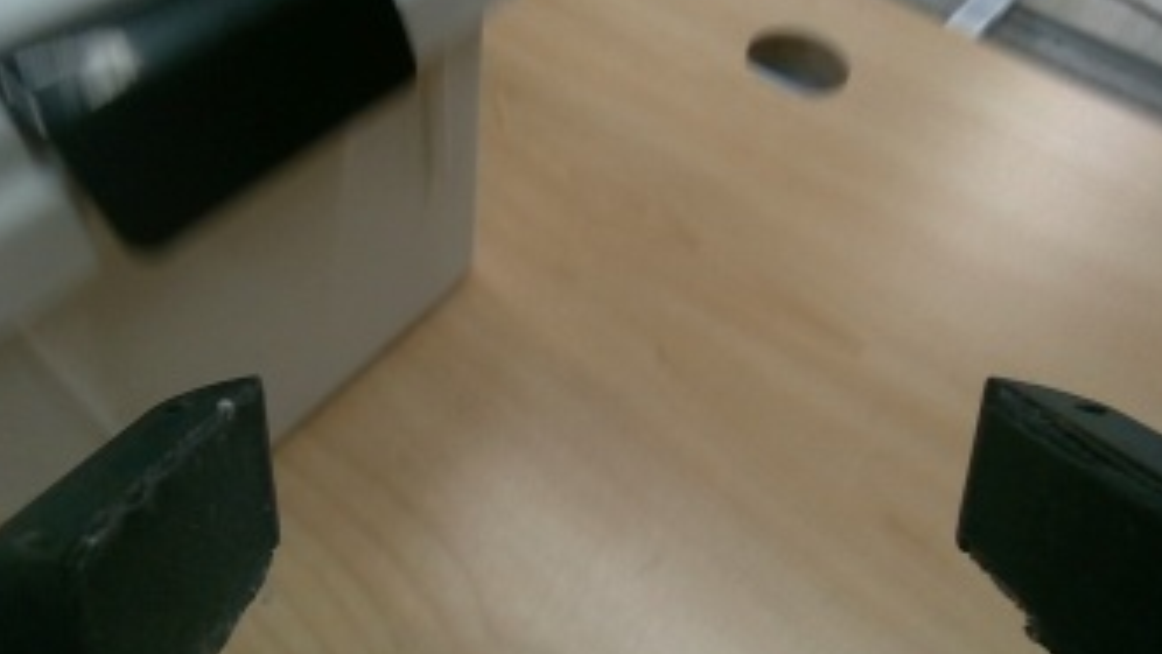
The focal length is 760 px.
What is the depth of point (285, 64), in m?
0.134
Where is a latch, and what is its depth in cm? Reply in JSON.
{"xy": [218, 89], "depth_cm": 12.7}
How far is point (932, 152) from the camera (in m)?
0.325
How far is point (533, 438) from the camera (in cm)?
24.0
